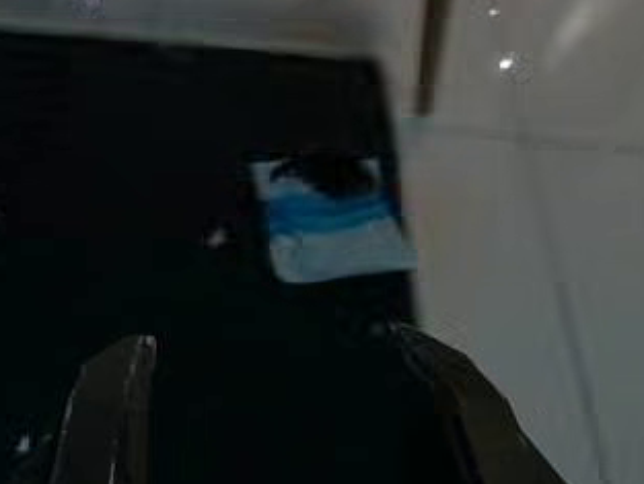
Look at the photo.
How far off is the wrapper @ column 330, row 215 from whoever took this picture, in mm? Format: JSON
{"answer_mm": 1035}
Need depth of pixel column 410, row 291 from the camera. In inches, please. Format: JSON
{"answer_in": 39.3}
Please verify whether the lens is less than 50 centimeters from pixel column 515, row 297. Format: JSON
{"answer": false}
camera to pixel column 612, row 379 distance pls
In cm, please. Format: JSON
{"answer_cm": 98.6}
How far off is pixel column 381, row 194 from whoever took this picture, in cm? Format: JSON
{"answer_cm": 106.9}
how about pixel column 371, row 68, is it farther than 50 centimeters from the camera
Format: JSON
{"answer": true}
